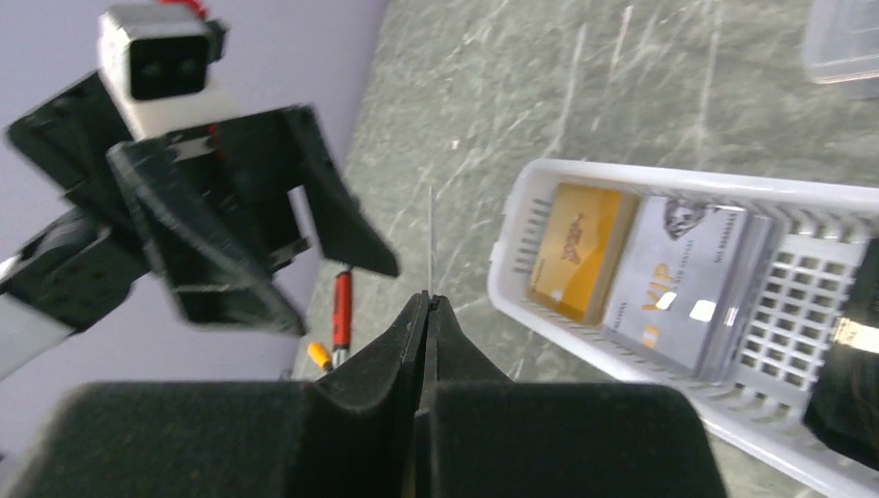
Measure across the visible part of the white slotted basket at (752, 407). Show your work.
Real size ≈ 17.3 cm
Edges: (498, 309), (828, 340)
Size in pixels = √((828 − 498)² + (340 − 309)²) = 331 px
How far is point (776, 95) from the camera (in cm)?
22.8
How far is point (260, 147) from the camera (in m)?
0.269
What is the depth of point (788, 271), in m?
0.210
